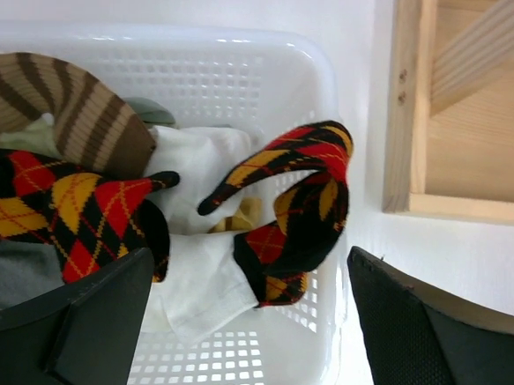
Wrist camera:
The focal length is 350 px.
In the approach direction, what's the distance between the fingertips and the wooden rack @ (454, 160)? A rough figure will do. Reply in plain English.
Depth-wise, along the approach, the wooden rack @ (454, 160) lies in front of the fingers by 18 cm.
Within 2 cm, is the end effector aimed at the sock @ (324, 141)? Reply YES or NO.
NO
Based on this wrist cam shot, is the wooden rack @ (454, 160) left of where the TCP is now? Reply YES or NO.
NO
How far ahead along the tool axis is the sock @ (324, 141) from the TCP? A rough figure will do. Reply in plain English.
Measured along the approach axis, the fingertips are short of the sock @ (324, 141) by 7 cm.
